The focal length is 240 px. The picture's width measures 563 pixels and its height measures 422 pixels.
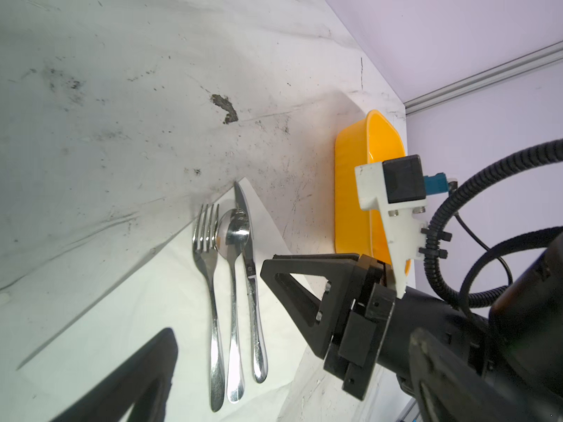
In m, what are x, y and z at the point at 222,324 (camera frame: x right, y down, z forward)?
(-0.053, 0.097, 0.223)

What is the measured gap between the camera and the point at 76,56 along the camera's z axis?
6.64 inches

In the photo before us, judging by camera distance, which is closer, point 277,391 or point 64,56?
point 64,56

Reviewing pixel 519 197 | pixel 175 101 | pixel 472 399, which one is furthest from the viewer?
pixel 519 197

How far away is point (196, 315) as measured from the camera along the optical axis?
20.7cm

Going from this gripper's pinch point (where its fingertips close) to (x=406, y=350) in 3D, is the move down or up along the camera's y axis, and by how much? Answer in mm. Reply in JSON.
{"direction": "down", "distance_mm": 33}

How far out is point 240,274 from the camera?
0.24 meters

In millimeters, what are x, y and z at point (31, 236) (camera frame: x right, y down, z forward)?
(-144, 14, 147)

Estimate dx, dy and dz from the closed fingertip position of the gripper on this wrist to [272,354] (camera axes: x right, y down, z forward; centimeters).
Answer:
(-1.4, 9.4, 16.3)

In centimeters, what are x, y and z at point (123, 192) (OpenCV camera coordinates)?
(-11.4, -1.3, 18.0)

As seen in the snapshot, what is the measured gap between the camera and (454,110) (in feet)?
2.08

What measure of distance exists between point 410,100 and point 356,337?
2.482ft

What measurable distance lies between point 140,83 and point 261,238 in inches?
6.55

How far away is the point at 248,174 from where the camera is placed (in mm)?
260

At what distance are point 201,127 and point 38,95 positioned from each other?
0.341ft

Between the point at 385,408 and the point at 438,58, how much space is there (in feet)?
2.35

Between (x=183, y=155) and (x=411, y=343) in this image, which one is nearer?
(x=411, y=343)

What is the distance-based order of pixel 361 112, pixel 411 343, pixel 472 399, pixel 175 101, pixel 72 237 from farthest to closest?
pixel 361 112, pixel 175 101, pixel 72 237, pixel 411 343, pixel 472 399

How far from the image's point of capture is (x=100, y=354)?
0.16m

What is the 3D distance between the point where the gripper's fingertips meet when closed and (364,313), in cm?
6.4

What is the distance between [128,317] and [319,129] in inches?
12.22

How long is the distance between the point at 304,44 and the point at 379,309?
1.191 feet

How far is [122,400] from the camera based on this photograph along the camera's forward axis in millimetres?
69

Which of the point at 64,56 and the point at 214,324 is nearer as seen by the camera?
the point at 64,56

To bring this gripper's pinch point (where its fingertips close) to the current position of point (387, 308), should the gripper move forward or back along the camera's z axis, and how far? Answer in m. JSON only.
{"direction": "forward", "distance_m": 0.037}

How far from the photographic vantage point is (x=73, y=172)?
0.16m

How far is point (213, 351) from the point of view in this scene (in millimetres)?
214
